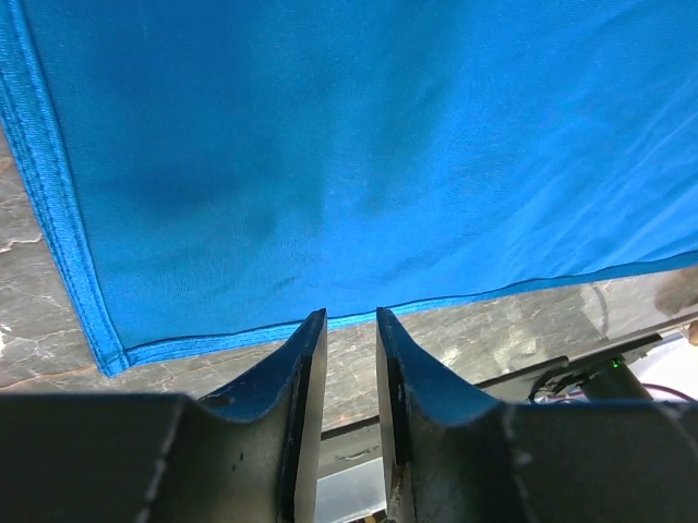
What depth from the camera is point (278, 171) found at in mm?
141

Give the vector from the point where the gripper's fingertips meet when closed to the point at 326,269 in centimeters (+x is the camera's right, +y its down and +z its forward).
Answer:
(-1.1, -1.6, 4.1)

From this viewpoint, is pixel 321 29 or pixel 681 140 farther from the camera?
pixel 681 140

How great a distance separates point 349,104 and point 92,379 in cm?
16.4

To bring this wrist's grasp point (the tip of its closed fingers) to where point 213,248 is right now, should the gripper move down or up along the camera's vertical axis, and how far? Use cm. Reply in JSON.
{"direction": "up", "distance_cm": 2.4}

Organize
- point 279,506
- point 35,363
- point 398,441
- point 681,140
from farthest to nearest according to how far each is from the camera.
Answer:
1. point 681,140
2. point 35,363
3. point 398,441
4. point 279,506

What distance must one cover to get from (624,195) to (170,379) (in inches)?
10.40

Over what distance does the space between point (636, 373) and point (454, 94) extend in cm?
75.4

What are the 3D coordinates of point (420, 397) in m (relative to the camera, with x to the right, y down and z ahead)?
(0.012, 0.024, 0.076)

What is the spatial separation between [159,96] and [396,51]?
66 millimetres

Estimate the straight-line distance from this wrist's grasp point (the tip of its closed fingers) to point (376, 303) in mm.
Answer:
80

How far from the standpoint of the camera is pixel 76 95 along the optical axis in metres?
0.102

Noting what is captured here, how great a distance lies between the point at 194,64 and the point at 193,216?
51 mm

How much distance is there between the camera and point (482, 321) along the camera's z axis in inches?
12.00

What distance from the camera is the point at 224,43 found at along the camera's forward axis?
0.344ft

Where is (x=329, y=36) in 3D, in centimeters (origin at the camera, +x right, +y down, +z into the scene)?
(-0.7, -6.0, 11.3)

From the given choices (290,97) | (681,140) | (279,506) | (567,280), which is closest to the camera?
(279,506)

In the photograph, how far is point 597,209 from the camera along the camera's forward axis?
0.240 m

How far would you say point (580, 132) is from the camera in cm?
18.3

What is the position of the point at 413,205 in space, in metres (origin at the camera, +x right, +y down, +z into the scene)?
(0.024, -0.024, 0.179)

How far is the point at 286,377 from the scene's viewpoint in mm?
86

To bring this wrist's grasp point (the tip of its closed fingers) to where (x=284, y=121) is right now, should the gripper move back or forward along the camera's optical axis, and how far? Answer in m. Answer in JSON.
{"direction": "back", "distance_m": 0.022}

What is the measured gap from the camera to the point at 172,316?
0.579ft

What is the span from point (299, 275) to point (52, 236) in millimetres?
90

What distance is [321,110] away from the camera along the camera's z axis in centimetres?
12.9

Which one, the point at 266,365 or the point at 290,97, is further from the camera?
the point at 290,97

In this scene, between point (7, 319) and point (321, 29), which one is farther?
point (7, 319)
